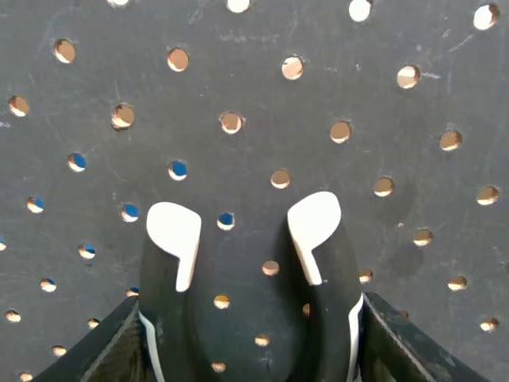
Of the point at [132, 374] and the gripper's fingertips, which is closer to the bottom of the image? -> The point at [132, 374] is nearer the bottom of the image than the gripper's fingertips.
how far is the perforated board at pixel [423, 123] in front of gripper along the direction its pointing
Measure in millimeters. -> About 12 mm, forward only.
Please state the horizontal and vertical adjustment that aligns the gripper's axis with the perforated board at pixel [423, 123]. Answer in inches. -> Go 1.6 in right and 2.1 in up.
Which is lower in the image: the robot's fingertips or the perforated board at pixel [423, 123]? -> The robot's fingertips are lower in the image.
